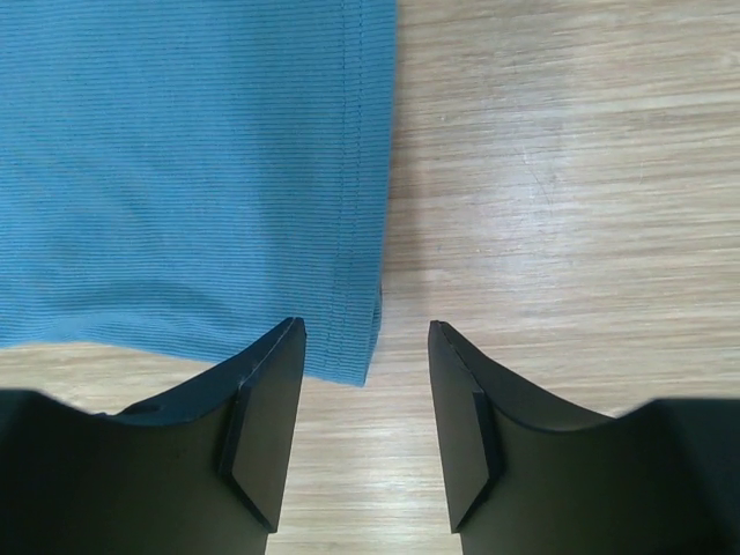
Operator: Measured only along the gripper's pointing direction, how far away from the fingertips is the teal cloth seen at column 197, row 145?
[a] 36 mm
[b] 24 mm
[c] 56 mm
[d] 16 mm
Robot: c
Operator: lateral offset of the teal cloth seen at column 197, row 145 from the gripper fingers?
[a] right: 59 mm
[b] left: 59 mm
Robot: b
